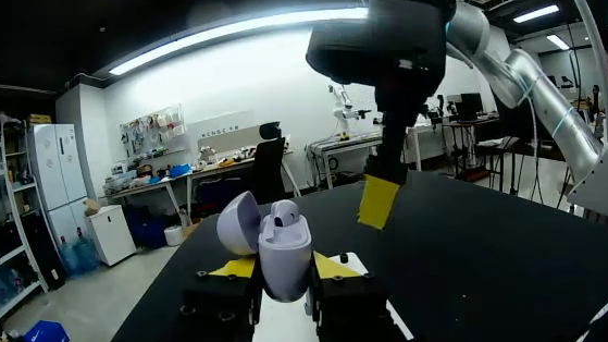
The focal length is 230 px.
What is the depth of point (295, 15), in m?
2.451
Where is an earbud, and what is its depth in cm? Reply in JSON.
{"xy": [284, 211], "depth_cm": 11.0}
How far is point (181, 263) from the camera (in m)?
0.379
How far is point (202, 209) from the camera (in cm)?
261.2
